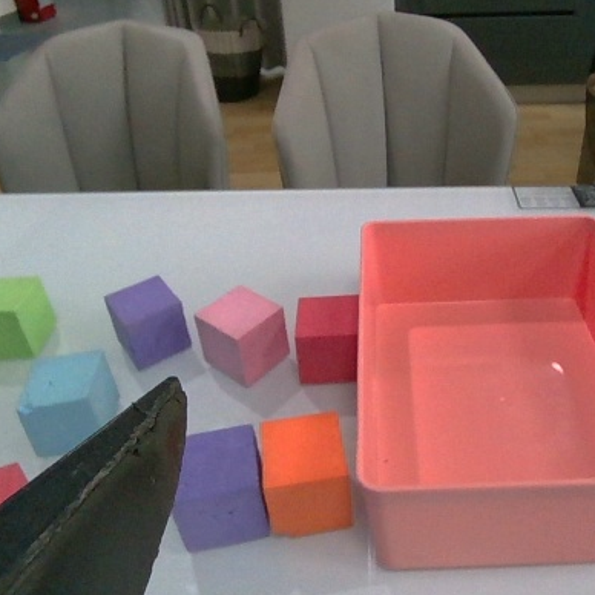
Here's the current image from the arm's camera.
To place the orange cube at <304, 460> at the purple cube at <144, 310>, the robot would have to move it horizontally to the left in the image.
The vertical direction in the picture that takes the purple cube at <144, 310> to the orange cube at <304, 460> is down.
